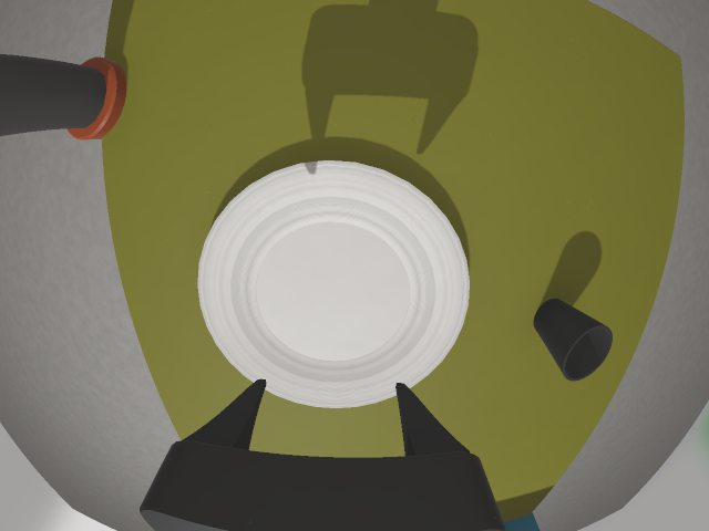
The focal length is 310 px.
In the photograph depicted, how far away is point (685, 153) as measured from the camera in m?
0.931

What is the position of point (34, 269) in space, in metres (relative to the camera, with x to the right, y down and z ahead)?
(-1.754, 0.021, 1.089)

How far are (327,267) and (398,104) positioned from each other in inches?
6.31

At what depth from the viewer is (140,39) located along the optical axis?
0.677 feet

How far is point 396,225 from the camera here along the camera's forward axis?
272mm

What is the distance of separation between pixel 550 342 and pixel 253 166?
1.112 feet

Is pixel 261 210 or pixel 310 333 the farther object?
pixel 310 333

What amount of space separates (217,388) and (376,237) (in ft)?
0.888

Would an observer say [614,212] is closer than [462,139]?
No

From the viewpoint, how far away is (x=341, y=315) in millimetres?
309

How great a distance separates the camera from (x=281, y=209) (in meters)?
0.264

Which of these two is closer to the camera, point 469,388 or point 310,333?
point 310,333

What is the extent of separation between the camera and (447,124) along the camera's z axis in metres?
0.251

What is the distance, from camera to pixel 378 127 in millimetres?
252

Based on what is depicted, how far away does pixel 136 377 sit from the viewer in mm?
1312

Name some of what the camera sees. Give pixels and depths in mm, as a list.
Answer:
- cup (566, 332): 255 mm
- plate (334, 283): 297 mm

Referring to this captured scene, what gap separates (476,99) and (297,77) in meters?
0.160

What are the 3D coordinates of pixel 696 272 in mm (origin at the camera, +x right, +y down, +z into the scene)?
(2235, 47, 1179)
